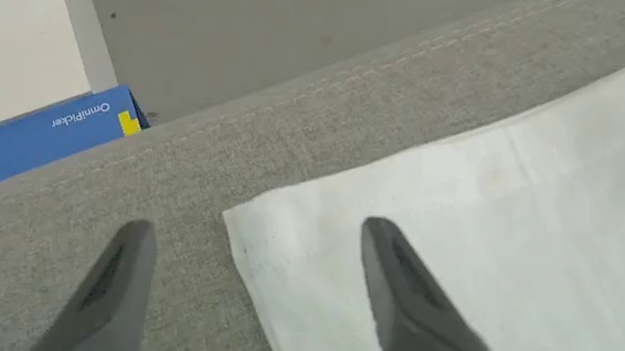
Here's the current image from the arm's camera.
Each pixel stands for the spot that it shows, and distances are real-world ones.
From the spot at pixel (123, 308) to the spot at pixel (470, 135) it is five inches.
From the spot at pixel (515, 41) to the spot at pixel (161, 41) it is eighteen inches.
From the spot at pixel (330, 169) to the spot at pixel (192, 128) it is two inches.
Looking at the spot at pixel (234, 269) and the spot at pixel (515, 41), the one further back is the spot at pixel (515, 41).
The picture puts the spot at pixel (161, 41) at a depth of twenty-three inches.
